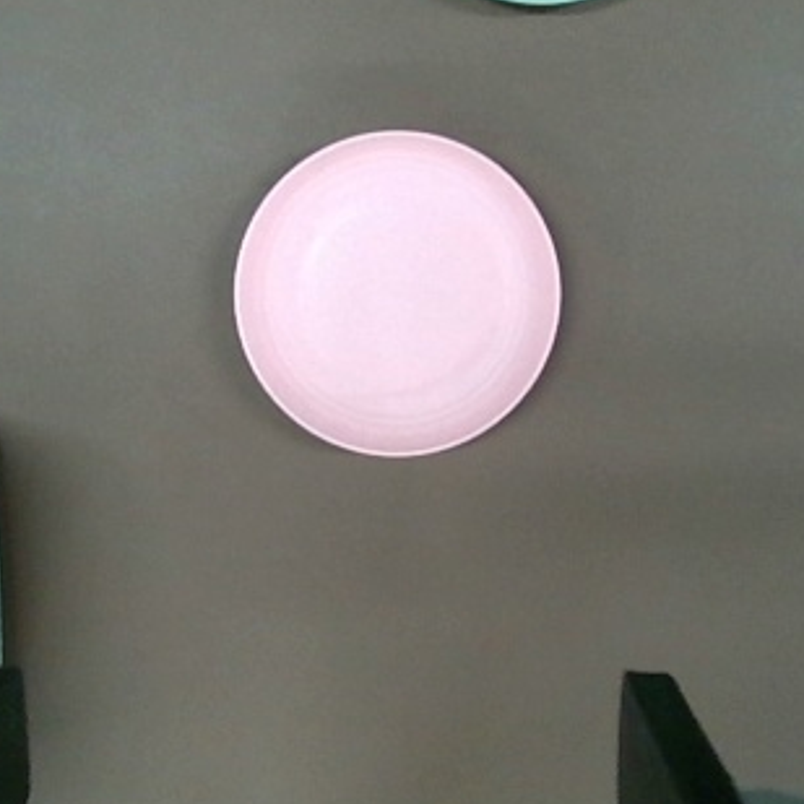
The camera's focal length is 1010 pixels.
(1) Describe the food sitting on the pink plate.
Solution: There's no food; the plate is empty.
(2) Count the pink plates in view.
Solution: One
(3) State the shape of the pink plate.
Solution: Round
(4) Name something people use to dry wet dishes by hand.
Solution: A dish towel
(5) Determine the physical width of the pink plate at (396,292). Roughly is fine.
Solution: 20 centimetres
